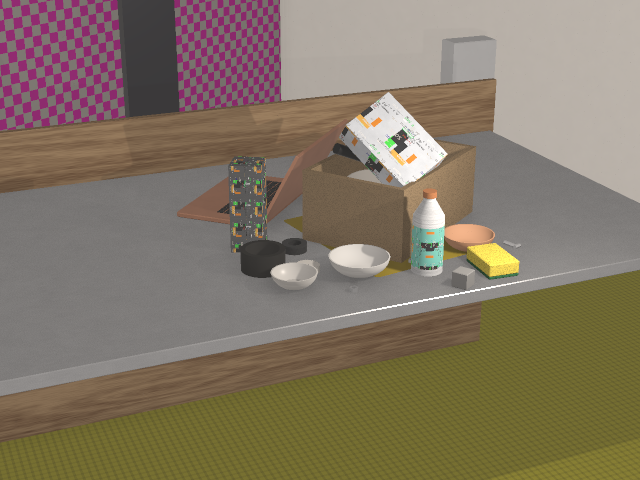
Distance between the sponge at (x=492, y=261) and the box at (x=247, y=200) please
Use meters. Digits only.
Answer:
0.55
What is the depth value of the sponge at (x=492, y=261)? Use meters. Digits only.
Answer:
2.25
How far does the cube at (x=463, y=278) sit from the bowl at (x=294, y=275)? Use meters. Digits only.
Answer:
0.36
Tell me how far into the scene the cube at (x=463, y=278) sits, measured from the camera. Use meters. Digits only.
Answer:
2.19
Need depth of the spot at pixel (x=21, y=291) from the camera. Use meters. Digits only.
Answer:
2.19
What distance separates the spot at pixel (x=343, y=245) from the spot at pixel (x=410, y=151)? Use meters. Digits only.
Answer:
0.26
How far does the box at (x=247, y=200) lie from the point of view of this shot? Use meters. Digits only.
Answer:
2.33
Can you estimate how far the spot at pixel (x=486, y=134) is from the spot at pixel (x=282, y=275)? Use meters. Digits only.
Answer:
1.25
